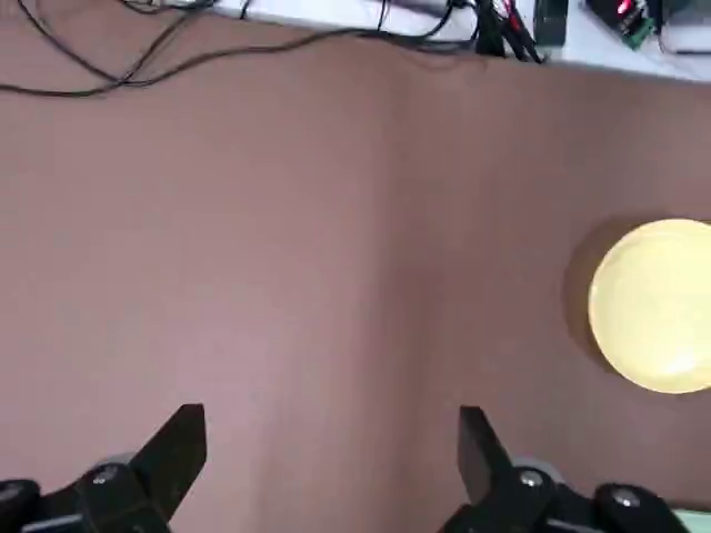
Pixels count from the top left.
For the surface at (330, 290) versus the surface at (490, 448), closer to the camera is the surface at (490, 448).
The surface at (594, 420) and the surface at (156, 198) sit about 0.539 metres from each other.
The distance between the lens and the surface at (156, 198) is 0.466 metres.
